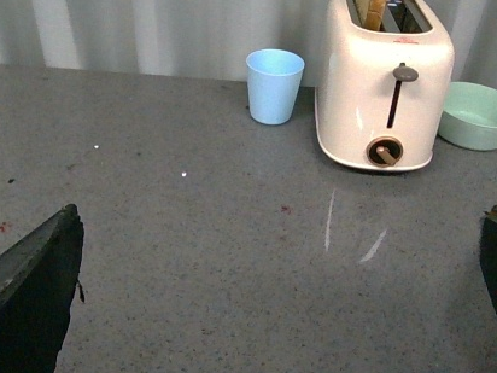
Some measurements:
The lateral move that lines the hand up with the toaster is 15 centimetres right.
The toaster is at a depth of 50 centimetres.
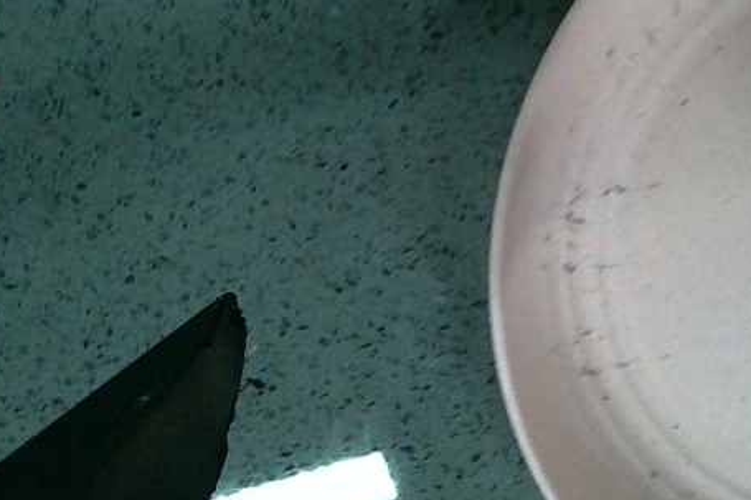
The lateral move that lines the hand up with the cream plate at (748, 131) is 7 centimetres right.
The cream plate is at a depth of 17 centimetres.
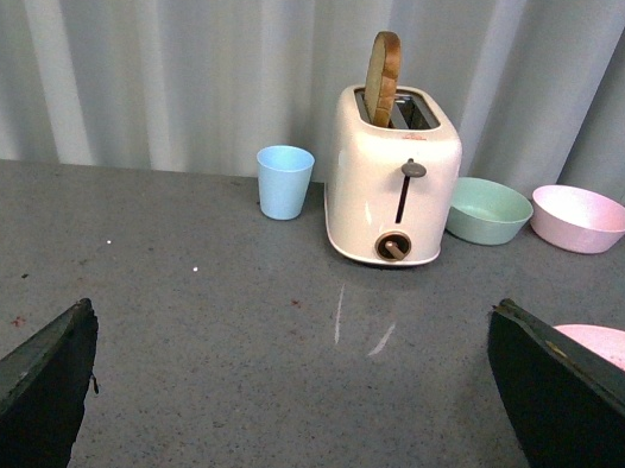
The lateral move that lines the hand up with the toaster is 14 centimetres right.
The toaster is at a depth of 50 centimetres.
